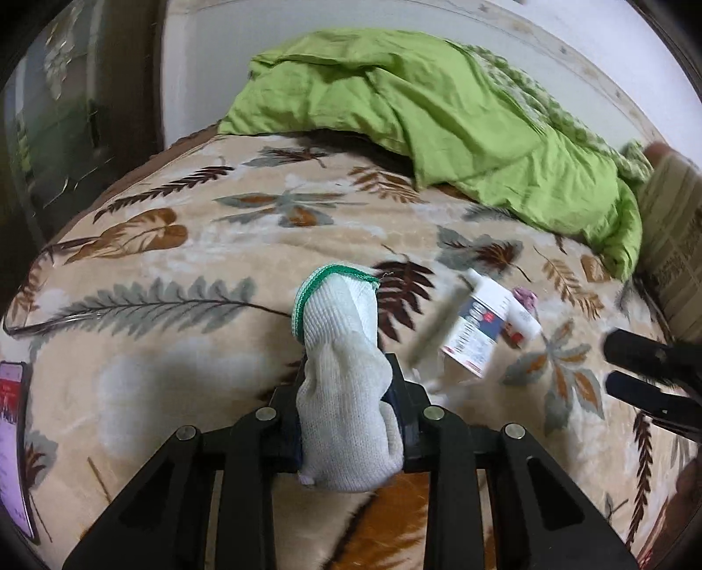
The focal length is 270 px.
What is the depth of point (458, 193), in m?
0.45
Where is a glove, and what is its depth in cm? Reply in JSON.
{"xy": [340, 377], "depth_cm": 7.9}
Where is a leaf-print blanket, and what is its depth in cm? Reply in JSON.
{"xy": [184, 272], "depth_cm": 20.8}
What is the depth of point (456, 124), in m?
0.37
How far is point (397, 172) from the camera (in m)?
0.44
